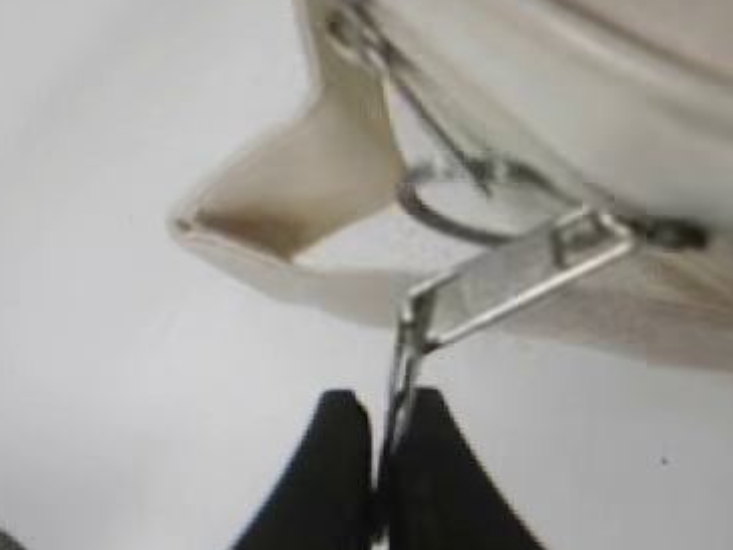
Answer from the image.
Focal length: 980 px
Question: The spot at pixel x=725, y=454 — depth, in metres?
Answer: Close to 0.179 metres.

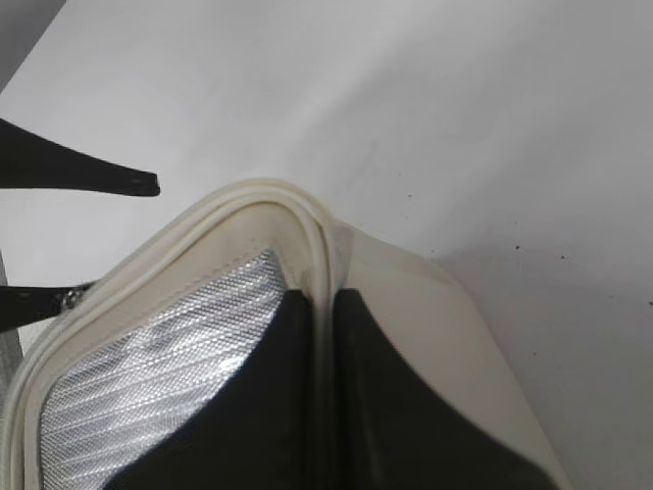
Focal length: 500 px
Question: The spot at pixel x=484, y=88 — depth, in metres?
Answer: Close to 0.238 metres.

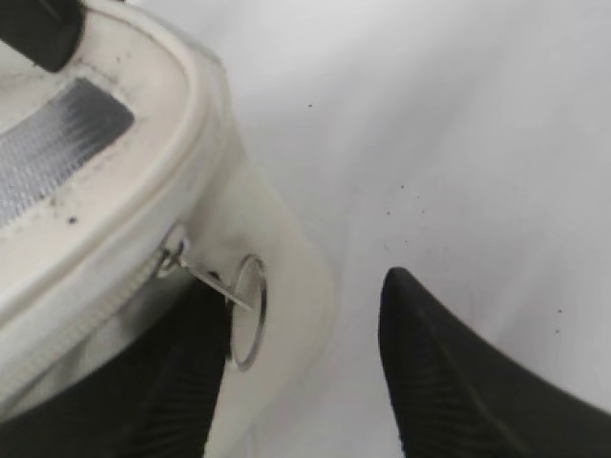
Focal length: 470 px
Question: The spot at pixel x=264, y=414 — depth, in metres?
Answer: Close to 0.199 metres.

